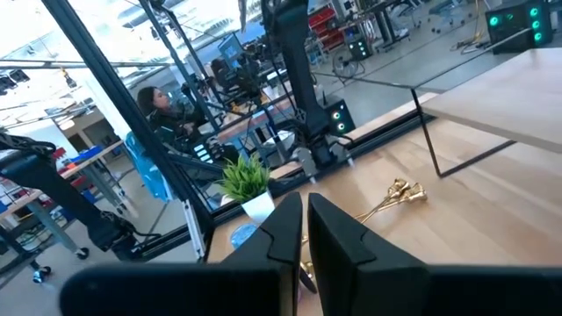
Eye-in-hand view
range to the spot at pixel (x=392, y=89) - 374 centimetres
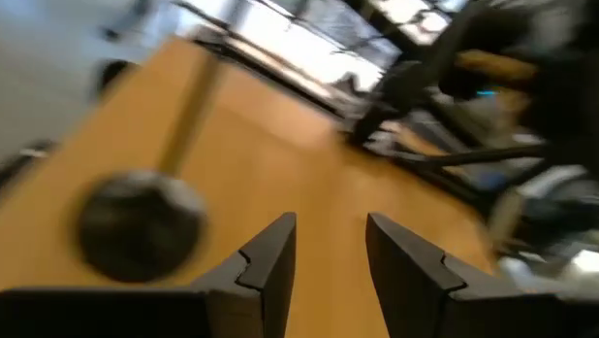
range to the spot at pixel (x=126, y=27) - 183 centimetres
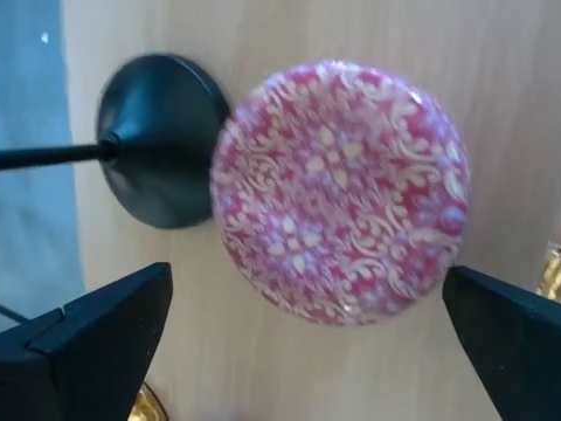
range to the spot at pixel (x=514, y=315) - 8 centimetres
